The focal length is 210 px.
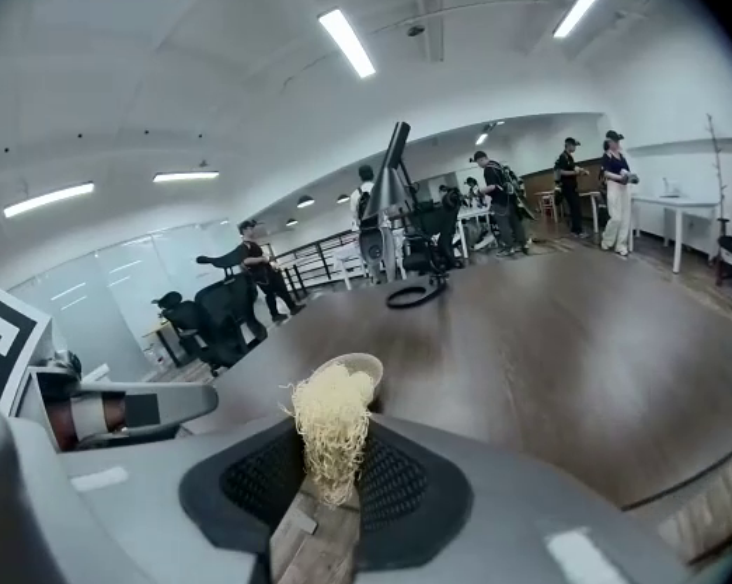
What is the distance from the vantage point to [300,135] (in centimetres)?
330.8

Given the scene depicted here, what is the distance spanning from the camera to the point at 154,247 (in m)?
2.768

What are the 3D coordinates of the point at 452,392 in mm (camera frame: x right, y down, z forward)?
(126, 140, 277)

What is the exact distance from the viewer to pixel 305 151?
3500 mm

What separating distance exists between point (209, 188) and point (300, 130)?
261.3 centimetres

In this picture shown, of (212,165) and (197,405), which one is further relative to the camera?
(212,165)

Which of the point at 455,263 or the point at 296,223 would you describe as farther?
the point at 296,223

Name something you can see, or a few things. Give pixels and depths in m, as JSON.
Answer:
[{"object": "scrubber", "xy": [331, 415], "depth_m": 0.075}]

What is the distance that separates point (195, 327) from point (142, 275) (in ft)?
8.971

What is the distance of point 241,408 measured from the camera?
0.332 metres

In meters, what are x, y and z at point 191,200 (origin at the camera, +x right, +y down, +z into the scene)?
(-3.668, -2.078, 3.510)

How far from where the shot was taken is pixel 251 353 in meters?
0.570

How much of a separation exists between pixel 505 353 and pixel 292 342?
525 mm

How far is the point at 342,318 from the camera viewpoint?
66.4 cm

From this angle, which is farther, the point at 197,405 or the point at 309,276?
the point at 309,276

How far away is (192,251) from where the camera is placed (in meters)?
3.505

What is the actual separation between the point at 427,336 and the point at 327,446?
15.51 inches

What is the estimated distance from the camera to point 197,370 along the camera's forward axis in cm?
225.7
